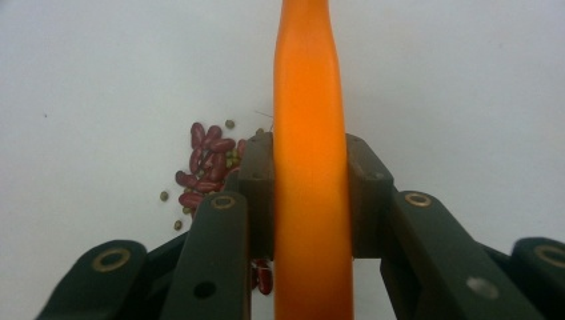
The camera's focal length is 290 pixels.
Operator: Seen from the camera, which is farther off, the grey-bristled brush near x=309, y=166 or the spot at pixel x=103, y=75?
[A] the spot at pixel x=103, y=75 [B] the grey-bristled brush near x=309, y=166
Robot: A
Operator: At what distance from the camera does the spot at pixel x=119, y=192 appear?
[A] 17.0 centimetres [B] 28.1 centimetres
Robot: A
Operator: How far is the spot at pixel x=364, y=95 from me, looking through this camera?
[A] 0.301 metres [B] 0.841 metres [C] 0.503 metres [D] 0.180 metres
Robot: D
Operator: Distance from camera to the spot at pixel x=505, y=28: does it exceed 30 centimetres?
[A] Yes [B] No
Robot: B
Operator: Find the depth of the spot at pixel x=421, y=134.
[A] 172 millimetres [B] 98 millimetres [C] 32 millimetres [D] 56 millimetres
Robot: A
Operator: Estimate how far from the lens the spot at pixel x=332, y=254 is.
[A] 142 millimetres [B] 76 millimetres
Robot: B
